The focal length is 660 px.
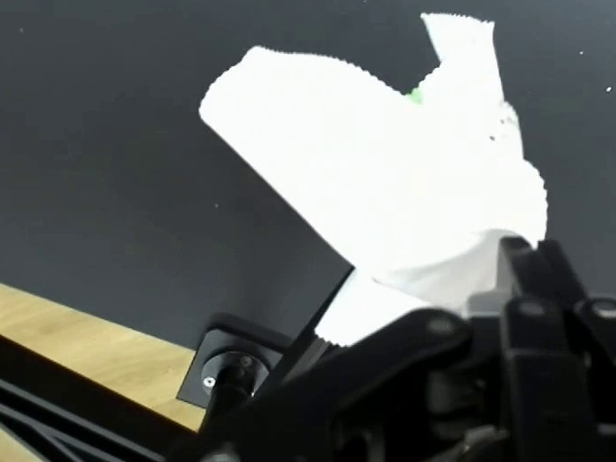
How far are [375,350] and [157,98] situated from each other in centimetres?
39.1

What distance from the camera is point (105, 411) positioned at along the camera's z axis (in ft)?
1.158

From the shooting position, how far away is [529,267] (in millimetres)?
143

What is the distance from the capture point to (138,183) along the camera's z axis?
1.639ft

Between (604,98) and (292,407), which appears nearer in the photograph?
(292,407)

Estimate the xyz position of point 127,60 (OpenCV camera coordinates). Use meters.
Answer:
(-0.119, -0.115, 0.461)

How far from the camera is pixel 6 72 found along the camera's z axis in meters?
0.474

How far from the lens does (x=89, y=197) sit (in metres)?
0.508

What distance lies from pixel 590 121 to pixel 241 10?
25.4 centimetres

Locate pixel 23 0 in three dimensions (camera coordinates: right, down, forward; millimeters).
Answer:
(-180, -149, 452)

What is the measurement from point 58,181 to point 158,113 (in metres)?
0.092

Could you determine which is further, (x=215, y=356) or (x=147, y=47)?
(x=215, y=356)

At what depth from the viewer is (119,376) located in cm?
148.6

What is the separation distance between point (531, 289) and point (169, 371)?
1401 millimetres

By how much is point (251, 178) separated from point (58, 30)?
15.6 cm

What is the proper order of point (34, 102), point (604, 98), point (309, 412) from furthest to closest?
point (34, 102) → point (604, 98) → point (309, 412)

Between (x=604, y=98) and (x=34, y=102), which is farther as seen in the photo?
(x=34, y=102)

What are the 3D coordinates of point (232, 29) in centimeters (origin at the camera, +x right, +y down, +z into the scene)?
(-4.9, -13.4, 44.4)

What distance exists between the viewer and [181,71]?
460 mm

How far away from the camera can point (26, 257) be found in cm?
53.5

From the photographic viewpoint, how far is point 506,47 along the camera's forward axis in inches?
16.94

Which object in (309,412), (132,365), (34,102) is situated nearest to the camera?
(309,412)

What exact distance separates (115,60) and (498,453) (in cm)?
42.9
